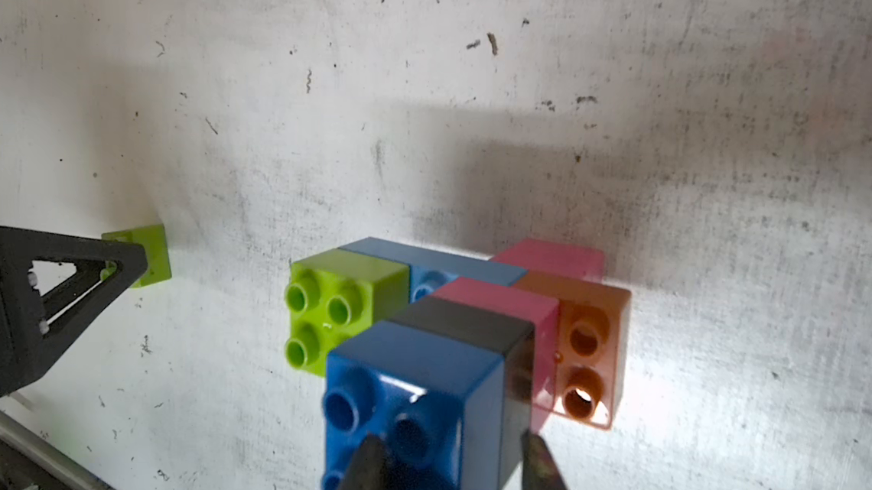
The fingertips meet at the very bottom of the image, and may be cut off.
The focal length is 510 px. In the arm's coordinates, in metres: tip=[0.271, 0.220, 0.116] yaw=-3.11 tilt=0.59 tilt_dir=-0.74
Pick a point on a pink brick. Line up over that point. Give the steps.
Pink brick: at (578, 262)
Going straight down, the gripper lands at: (458, 470)
Offset right in the picture ≈ 0.000 m
Offset up in the picture ≈ 0.017 m
Picture right, in the arm's axes = (cos(yaw), sin(yaw)) = (cos(-3.11), sin(-3.11)) = (-1.000, -0.032)
Picture up, in the arm's axes = (-sin(yaw), cos(yaw)) = (0.032, -1.000)
Move = offset right × picture right + offset up × picture up = 0.000 × (-1.000, -0.032) + 0.017 × (0.032, -1.000) = (0.001, -0.017) m
Target = tip + move = (0.271, 0.220) + (0.001, -0.017) = (0.272, 0.203) m
Distance to move = √(0.001² + (-0.017)²) = 0.017 m
Lined up already (within 0.02 m)? 0.017 < 0.02, so yes
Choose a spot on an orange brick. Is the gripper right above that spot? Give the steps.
Orange brick: at (593, 304)
Going straight down, the gripper lands at: (458, 470)
Offset right in the picture ≈ 0.012 m
Offset up in the picture ≈ 0.015 m
Picture right, in the arm's axes = (cos(yaw), sin(yaw)) = (cos(-3.11), sin(-3.11)) = (-1.000, -0.032)
Picture up, in the arm's axes = (-sin(yaw), cos(yaw)) = (0.032, -1.000)
Move = offset right × picture right + offset up × picture up = 0.012 × (-1.000, -0.032) + 0.015 × (0.032, -1.000) = (-0.012, -0.015) m
Target = tip + move = (0.271, 0.220) + (-0.012, -0.015) = (0.259, 0.205) m
Distance to move = √((-0.012)² + (-0.015)²) = 0.019 m
Lined up (within 0.02 m)? 0.019 < 0.02, so yes
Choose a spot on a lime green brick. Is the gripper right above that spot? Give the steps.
Lime green brick: at (344, 291)
Going straight down, the gripper lands at: (458, 470)
Offset right in the picture ≈ -0.063 m
Offset up in the picture ≈ 0.012 m
Picture right, in the arm's axes = (cos(yaw), sin(yaw)) = (cos(-3.11), sin(-3.11)) = (-1.000, -0.032)
Picture up, in the arm's axes = (-sin(yaw), cos(yaw)) = (0.032, -1.000)
Move = offset right × picture right + offset up × picture up = -0.063 × (-1.000, -0.032) + 0.012 × (0.032, -1.000) = (0.063, -0.010) m
Target = tip + move = (0.271, 0.220) + (0.063, -0.010) = (0.334, 0.210) m
Distance to move = √(0.063² + (-0.010)²) = 0.064 m
Lined up (within 0.02 m)? 0.064 ≥ 0.02, so no
